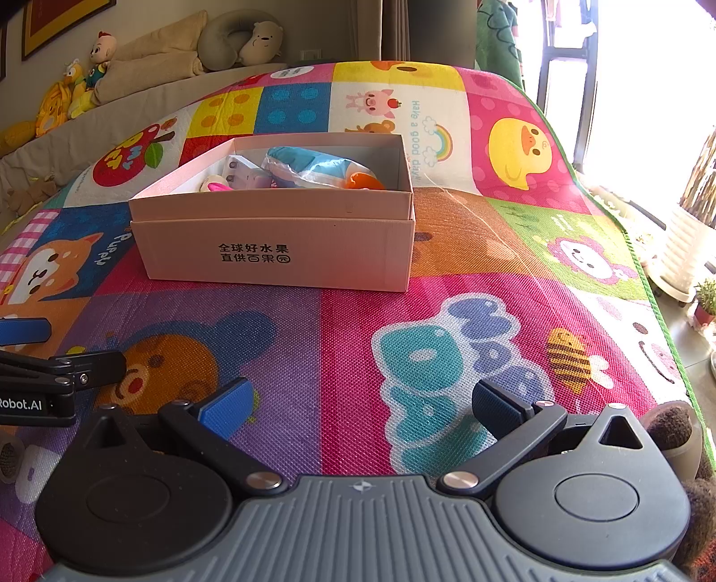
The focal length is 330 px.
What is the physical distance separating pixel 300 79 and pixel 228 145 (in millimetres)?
193

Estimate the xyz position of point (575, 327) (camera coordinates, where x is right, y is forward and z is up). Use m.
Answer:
(0.148, 0.196, -0.017)

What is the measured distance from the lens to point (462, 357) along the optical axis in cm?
17.9

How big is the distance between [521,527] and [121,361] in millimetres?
199

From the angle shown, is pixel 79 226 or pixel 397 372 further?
pixel 79 226

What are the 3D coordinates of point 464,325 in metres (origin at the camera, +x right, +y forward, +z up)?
(0.063, 0.198, -0.014)

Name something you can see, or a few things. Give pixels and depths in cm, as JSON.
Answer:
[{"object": "teal-and-white packet", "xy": [309, 168], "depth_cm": 24.4}]

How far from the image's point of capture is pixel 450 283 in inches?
9.18

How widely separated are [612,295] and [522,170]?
260mm

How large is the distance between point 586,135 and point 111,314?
290.7 cm

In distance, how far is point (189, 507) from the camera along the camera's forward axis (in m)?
0.044

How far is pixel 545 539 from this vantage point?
3.7 cm

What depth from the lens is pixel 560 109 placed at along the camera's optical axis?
2148 millimetres

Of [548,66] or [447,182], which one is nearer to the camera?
[447,182]

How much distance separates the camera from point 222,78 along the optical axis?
0.880 metres

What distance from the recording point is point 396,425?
14.7 centimetres

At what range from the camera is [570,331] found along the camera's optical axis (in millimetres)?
192

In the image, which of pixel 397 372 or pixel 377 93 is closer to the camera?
pixel 397 372
